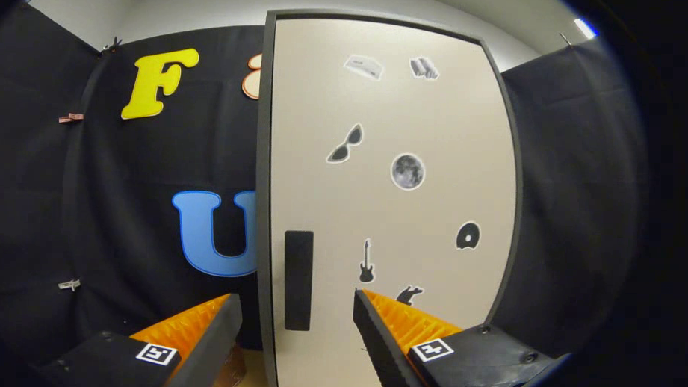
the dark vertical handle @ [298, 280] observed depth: 24 centimetres.
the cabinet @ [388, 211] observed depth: 26 centimetres.
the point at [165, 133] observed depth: 57 centimetres.
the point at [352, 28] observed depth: 25 centimetres.
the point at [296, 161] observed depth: 24 centimetres.
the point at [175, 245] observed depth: 58 centimetres.
